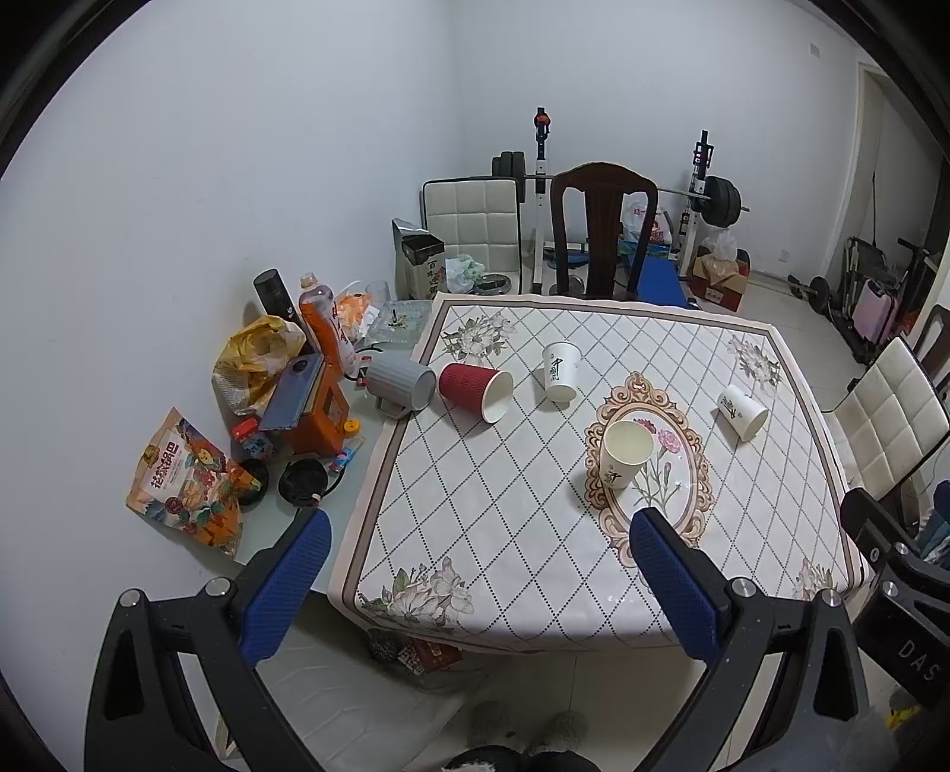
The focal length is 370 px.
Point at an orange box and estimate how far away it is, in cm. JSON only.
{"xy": [314, 416], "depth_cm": 50.2}
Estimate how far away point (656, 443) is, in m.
0.541
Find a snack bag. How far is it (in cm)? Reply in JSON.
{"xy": [183, 479], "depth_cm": 39.3}
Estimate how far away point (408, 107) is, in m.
1.051
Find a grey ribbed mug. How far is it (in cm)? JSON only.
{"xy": [398, 383], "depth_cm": 58.4}
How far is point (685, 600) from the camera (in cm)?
7.2
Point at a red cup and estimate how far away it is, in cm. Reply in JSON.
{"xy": [475, 390], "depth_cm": 55.5}
